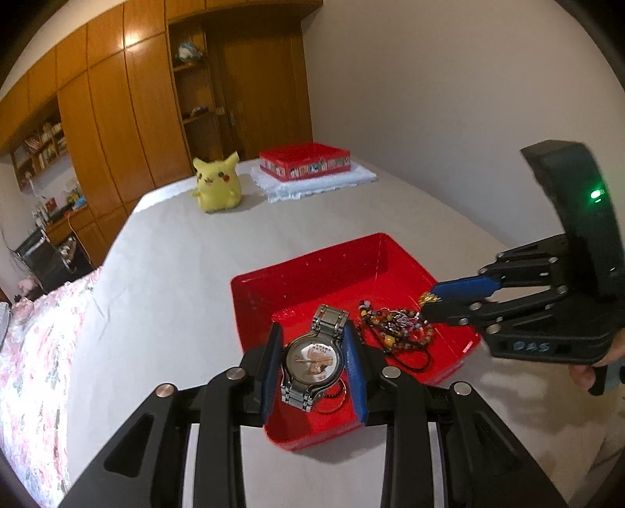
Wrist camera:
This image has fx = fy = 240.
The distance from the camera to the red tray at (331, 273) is 38 cm.
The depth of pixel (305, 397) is 10 cm.
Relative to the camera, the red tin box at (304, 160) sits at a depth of 66 cm.
